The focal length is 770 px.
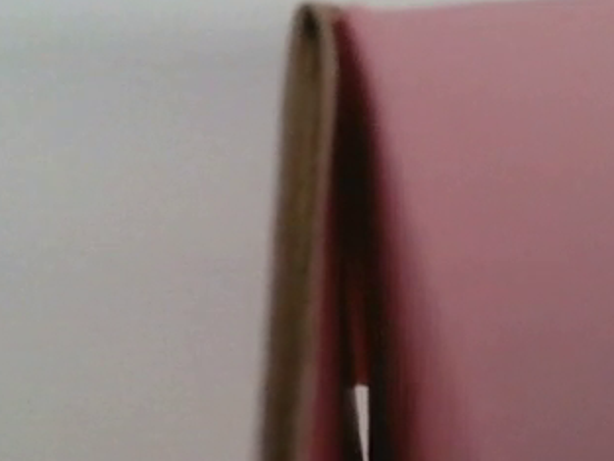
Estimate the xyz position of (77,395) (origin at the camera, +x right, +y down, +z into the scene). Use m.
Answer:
(-0.065, 0.047, 0.223)

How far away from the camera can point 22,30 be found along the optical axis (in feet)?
0.917

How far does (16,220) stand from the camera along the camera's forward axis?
245 millimetres

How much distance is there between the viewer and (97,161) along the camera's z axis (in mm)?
261

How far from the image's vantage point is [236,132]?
0.915ft

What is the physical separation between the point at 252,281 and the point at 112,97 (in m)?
0.080

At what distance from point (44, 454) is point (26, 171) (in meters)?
0.090

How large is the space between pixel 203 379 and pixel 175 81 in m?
0.110

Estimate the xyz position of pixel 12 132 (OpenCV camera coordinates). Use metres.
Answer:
(-0.092, -0.030, 0.260)

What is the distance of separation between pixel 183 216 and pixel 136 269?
0.080 feet

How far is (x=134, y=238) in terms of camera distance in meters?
0.250

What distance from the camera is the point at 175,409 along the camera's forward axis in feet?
0.743

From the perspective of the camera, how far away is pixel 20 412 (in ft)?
0.713

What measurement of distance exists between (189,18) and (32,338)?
0.440 feet

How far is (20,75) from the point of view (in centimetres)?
27.0

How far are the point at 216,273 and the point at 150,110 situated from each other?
2.52 inches

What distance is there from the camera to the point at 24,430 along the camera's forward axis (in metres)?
0.215

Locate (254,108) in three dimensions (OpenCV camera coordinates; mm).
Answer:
(-18, -43, 286)
